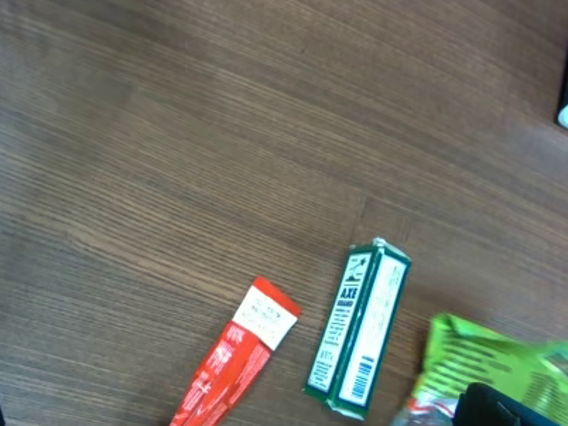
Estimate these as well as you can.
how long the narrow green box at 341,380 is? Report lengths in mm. around 98 mm
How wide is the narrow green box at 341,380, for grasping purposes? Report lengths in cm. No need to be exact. around 4 cm
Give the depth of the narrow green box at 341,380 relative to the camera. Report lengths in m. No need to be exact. around 0.25 m
